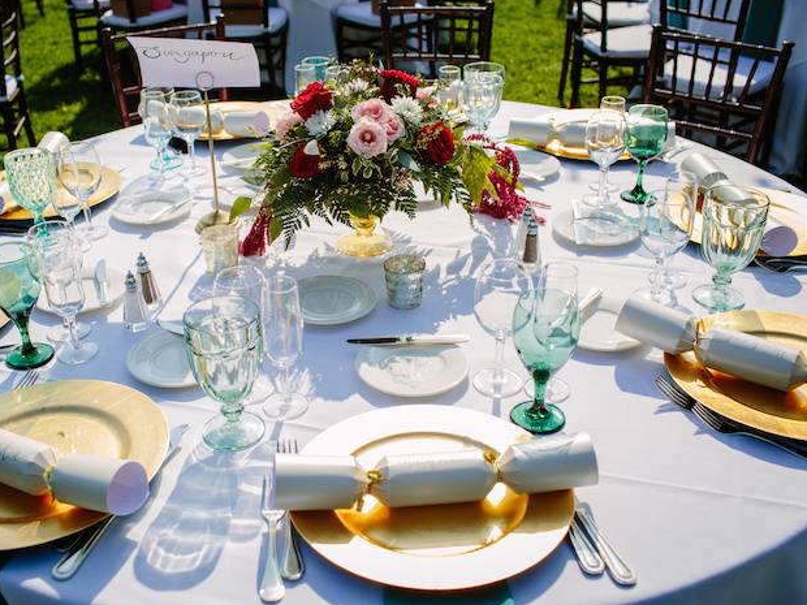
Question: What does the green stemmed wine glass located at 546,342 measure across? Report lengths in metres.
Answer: 0.07

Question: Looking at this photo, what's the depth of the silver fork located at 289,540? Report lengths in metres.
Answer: 1.26

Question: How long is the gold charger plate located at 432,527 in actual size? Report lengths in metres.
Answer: 0.29

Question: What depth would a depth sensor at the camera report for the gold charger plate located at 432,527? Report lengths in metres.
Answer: 1.26

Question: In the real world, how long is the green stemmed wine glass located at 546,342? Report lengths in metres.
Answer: 0.20

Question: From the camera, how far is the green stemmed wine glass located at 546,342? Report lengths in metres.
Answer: 1.37

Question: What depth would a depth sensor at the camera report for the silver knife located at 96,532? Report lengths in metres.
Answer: 1.28

